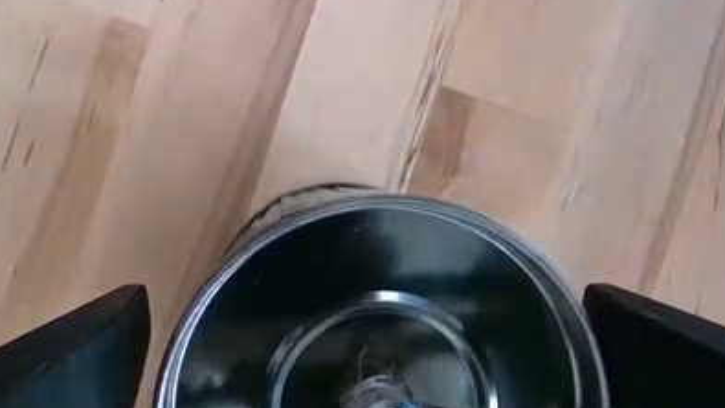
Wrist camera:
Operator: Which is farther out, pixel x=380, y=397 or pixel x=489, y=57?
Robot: pixel x=489, y=57
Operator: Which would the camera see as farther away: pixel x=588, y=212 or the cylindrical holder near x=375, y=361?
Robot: pixel x=588, y=212
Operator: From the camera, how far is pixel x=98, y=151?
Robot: approximately 17.3 cm
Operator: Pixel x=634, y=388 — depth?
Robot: approximately 9.5 cm
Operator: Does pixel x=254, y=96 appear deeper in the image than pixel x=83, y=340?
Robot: yes
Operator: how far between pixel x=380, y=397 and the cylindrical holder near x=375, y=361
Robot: approximately 0.8 cm
